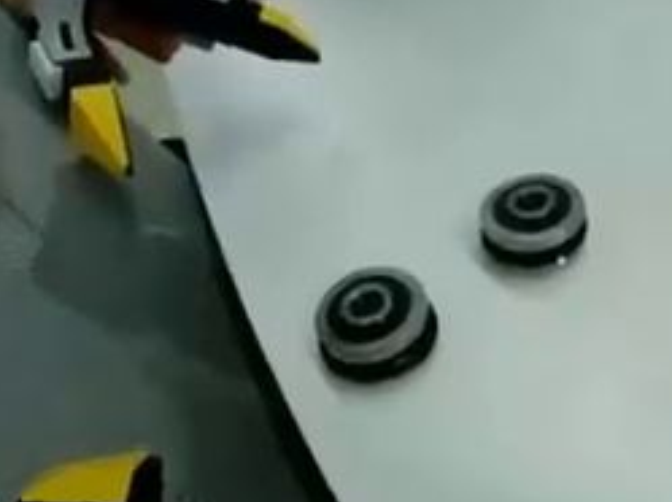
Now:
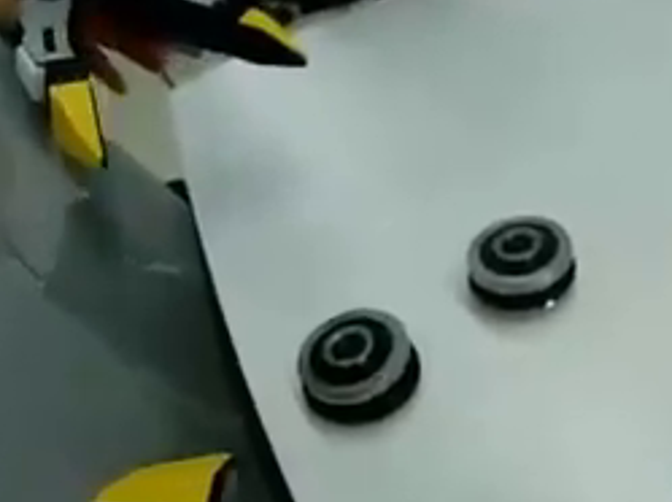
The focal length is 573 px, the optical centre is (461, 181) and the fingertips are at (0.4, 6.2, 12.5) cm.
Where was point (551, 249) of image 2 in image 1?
[564, 207]
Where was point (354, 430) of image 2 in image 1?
[374, 389]
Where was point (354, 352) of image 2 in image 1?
[372, 309]
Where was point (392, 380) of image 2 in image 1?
[411, 339]
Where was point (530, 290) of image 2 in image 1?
[543, 247]
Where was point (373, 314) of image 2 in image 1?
[390, 272]
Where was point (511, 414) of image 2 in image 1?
[528, 371]
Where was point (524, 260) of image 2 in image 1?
[538, 217]
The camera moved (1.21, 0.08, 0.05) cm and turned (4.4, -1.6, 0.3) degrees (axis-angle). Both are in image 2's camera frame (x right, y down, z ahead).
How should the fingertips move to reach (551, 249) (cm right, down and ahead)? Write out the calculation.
Same point in image 1: (564, 207)
Lens distortion: small
With the camera's turn undone = (564, 207) rotated by (-4.4, 1.6, -0.3) degrees = (582, 251)
Parallax in x = 582 - 551 = 31 px
Pixels from centre = 582 - 461 = 121 px
Depth = (focal length · move right - pixels from centre · move ahead) / parallax = (573 · 1.21 - 121 · 0.05) / 31 = (693.33 - 6.05) / 31 = 687.28 / 31 = 22.2 cm
Right of the camera = (x - centre x) · depth / focal length = (551 - 461) · 22.2 / 573 = 3.5 cm
Down from the camera = (y - centre y) · depth / focal length = (249 - 181) · 22.2 / 573 = 2.6 cm
Offset = (right, down, depth) - fingertips = (3.5, 2.6, 22.2) - (0.4, 6.2, 12.5) = (3.1, -3.6, 9.7) cm
Between the fingers? no
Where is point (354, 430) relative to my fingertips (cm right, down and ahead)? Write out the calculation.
Same point in image 1: (374, 389)
Lens distortion: too large to triangulate
Depth by eye ≈ 18.8 cm
Right of the camera ≈ -3.8 cm
Down from the camera ≈ 8.9 cm
Offset = (right, down, depth) - fingertips = (-3.8, 8.9, 18.8) - (0.4, 6.2, 12.5) = (-4.2, 2.7, 6.3) cm
Between the fingers? no
